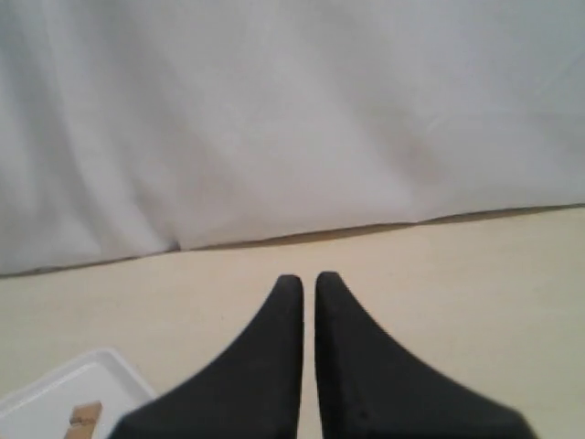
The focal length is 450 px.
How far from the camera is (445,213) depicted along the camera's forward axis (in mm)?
659

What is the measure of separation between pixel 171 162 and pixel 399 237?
0.355 meters

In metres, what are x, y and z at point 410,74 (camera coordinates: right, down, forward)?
(0.153, -0.163, 0.580)

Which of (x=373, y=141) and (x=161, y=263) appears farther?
(x=161, y=263)

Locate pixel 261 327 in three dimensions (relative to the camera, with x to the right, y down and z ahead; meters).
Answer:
(-0.006, 0.024, 0.087)

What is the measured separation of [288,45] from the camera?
0.580m

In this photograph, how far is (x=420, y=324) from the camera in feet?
1.546

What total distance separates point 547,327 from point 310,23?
42.9 centimetres

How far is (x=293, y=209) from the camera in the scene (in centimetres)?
67.5

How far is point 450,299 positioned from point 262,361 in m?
0.472

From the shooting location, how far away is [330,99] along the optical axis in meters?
0.604

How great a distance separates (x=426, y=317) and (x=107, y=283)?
467 mm

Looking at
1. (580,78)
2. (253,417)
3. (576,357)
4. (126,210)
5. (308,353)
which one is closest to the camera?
(253,417)

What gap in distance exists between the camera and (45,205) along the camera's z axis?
2.370ft

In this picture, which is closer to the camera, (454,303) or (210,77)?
(454,303)

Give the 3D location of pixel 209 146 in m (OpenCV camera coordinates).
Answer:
(-0.118, -0.080, 0.651)

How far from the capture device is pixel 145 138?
65.9cm

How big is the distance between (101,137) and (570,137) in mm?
647

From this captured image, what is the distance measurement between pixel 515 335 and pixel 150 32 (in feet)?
1.808

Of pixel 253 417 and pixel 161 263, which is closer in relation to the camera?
pixel 253 417

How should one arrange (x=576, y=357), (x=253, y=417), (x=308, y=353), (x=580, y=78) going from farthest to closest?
1. (x=580, y=78)
2. (x=308, y=353)
3. (x=576, y=357)
4. (x=253, y=417)

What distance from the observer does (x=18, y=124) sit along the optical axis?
67.0 centimetres

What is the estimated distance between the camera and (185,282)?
643 millimetres
